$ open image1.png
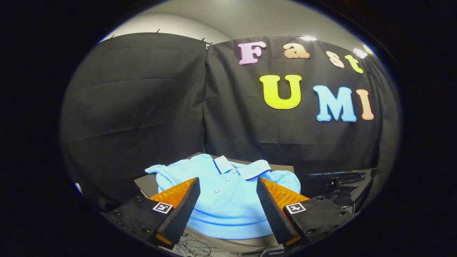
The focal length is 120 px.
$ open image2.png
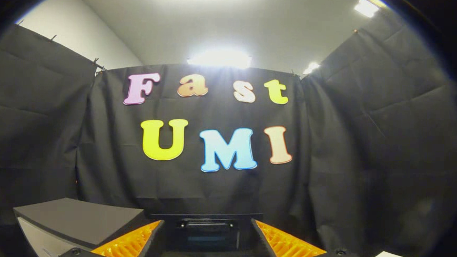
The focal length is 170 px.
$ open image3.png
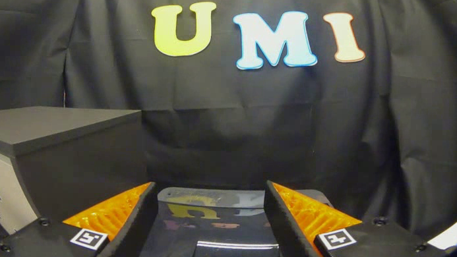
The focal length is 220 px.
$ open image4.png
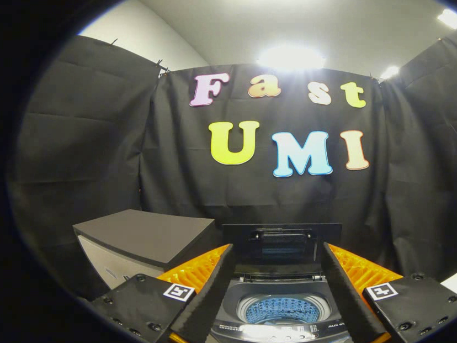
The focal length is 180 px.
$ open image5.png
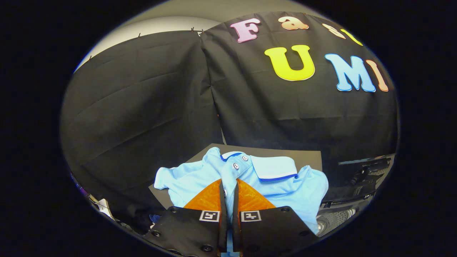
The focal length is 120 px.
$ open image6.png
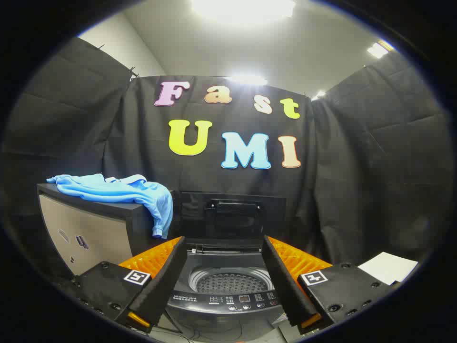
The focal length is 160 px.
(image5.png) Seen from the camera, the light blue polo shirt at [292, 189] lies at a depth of 6 inches.
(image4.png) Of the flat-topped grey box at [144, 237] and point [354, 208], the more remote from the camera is point [354, 208].
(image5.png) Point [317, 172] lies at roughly 6 inches from the camera.
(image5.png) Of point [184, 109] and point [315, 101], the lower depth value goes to point [315, 101].
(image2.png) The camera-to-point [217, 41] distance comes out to 105 inches.
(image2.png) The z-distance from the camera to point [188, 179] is 40 inches.
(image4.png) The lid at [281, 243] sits 18 inches from the camera.
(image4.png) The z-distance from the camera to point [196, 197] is 45 inches.
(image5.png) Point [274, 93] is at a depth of 28 inches.
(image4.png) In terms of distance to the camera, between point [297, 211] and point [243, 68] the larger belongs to point [243, 68].
